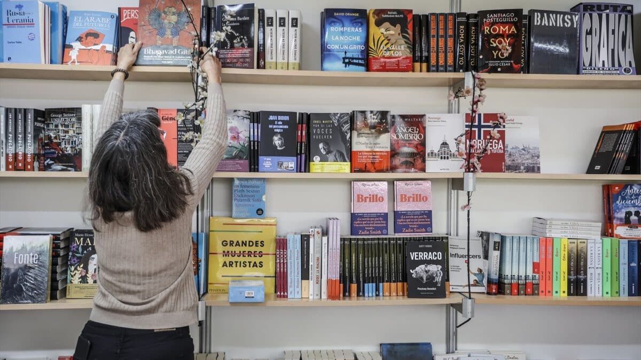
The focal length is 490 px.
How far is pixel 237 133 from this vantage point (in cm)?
216

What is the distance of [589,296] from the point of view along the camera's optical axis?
2.22 metres

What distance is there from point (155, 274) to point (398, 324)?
53.1 inches

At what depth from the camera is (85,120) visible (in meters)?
2.05

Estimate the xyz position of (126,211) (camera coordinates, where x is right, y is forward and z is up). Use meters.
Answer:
(-0.56, 1.39, -0.09)

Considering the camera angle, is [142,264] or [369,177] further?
[369,177]

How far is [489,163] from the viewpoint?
2258 millimetres

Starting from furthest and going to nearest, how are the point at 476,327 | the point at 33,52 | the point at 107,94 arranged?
1. the point at 476,327
2. the point at 33,52
3. the point at 107,94

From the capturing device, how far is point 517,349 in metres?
2.42

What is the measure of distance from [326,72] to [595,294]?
159 cm

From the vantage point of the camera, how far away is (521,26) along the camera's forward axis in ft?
7.13

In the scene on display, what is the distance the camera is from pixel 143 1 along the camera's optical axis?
209cm

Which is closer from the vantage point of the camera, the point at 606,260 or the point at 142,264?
the point at 142,264

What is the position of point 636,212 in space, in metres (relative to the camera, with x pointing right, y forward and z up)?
(1.49, 2.29, -0.15)

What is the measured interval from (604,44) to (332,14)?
1251 millimetres

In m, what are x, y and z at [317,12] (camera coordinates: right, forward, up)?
(-0.02, 2.36, 0.82)

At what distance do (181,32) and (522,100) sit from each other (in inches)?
65.0

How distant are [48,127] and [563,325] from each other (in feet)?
8.50

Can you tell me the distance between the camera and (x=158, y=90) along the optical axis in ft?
7.52

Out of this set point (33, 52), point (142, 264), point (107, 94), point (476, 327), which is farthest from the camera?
point (476, 327)

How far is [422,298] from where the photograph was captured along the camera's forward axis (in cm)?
212

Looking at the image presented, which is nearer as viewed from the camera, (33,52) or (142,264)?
(142,264)

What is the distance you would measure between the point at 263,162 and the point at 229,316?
772mm
